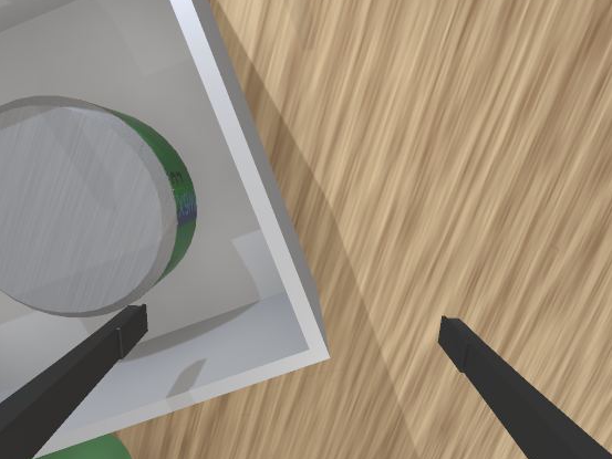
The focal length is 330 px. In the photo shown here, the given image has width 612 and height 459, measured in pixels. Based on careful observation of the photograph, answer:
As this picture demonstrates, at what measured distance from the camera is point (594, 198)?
165 mm

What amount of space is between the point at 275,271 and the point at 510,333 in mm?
130

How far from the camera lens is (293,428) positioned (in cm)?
18.3

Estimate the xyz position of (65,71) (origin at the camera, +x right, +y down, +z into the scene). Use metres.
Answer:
(-0.105, -0.069, 0.142)

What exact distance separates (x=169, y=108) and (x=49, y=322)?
12.4 cm

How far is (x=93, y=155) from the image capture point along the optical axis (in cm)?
11.6

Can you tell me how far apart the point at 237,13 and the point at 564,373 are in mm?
246

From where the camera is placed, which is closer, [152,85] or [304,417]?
[152,85]

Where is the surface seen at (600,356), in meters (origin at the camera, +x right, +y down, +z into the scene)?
(0.159, 0.069, 0.181)

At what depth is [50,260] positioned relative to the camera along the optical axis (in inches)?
4.81

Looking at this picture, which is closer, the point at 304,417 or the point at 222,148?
the point at 222,148

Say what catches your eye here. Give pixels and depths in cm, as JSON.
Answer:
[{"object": "can", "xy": [70, 205], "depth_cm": 11.9}, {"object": "bin", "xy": [157, 83], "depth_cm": 14.4}]

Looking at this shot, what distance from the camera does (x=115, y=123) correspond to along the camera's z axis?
4.57 inches

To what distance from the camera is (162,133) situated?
0.148 meters

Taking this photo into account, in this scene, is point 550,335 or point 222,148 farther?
point 550,335

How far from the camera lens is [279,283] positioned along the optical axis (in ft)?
0.538

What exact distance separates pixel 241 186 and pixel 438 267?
0.348ft

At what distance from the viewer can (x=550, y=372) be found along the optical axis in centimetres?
18.2
